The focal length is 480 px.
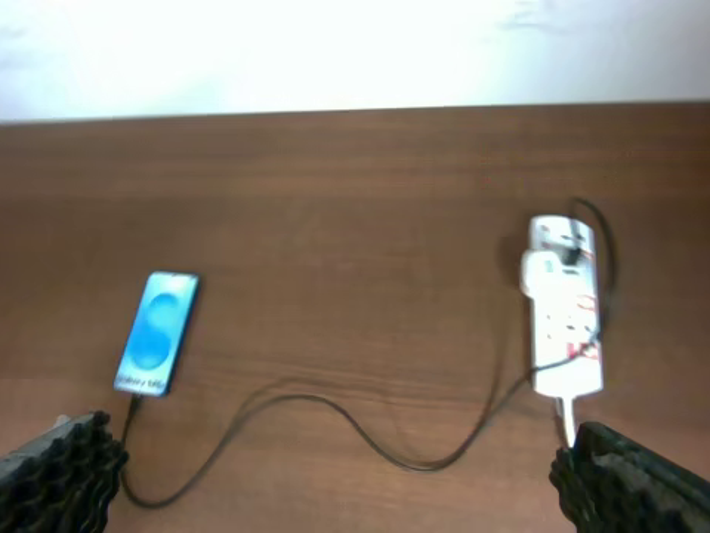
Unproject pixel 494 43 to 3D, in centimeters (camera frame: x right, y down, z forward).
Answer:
(17.1, -27.4, 59.0)

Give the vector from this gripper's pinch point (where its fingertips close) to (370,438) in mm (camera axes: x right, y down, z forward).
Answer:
(19, 155, 434)

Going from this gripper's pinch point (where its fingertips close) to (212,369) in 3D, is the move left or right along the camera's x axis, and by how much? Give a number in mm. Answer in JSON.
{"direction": "left", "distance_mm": 174}

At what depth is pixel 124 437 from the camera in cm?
56.7

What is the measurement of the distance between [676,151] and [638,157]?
0.157ft

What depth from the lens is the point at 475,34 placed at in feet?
1.907

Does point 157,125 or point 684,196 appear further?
point 157,125

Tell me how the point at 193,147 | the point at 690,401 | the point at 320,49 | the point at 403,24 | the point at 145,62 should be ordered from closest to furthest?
the point at 690,401 < the point at 403,24 < the point at 320,49 < the point at 145,62 < the point at 193,147

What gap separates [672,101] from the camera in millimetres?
650

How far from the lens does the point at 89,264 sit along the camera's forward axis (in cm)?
67.4

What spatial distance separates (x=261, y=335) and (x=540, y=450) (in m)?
0.341

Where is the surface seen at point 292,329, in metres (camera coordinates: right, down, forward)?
(-0.078, 0.078, 0.593)

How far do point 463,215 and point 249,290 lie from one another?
0.966 feet

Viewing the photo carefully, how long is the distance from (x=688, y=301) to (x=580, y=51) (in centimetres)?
32.2

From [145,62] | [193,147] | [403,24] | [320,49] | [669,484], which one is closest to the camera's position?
[669,484]

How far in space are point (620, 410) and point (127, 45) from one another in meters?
0.751

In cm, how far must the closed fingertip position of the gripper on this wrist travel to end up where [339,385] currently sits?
47.5

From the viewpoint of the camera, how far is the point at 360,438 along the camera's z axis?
20.95 inches

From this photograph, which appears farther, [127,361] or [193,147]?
[193,147]

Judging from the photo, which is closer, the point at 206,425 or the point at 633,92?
the point at 206,425

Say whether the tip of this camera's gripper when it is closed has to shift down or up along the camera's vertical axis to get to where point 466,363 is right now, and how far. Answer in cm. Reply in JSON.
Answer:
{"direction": "down", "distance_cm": 7.6}

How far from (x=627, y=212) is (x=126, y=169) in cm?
71.0

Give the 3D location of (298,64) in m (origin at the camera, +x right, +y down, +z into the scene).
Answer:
(-0.078, -0.274, 0.647)

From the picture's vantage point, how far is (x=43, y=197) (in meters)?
0.736

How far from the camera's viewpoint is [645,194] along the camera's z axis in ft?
1.977

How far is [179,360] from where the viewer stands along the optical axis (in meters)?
0.597

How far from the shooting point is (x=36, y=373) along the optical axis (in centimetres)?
61.8
